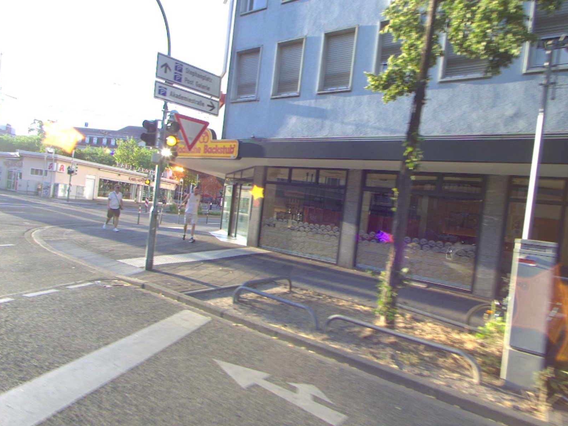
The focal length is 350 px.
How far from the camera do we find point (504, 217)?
754 cm

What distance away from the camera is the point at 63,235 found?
446 inches

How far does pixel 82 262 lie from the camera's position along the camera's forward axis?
25.5 ft

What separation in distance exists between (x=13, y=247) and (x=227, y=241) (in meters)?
5.95

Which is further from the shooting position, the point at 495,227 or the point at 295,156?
the point at 295,156

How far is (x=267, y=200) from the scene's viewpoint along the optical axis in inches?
476

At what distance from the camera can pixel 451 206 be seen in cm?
1791

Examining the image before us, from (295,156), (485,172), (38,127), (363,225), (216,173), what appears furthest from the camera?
(38,127)

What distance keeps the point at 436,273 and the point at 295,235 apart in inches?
172

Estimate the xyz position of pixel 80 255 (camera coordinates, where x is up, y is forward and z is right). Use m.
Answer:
(-0.96, 8.48, -4.74)

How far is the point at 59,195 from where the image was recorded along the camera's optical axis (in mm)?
35621

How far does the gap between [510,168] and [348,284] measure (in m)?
3.99

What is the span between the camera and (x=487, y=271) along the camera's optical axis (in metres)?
7.70

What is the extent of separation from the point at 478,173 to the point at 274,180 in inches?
257

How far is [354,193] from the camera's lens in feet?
32.1

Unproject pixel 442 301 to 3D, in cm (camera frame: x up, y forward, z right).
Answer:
(-179, 719, 336)

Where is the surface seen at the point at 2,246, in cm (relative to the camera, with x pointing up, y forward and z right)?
(-75, 833, -637)

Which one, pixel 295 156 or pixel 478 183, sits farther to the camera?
pixel 478 183

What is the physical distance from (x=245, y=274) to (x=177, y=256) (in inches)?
95.0

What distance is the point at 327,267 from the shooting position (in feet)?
31.4

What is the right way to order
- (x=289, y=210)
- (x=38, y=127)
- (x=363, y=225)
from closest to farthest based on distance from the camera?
(x=363, y=225) < (x=289, y=210) < (x=38, y=127)

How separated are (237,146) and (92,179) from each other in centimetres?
3621

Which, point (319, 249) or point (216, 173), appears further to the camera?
point (216, 173)
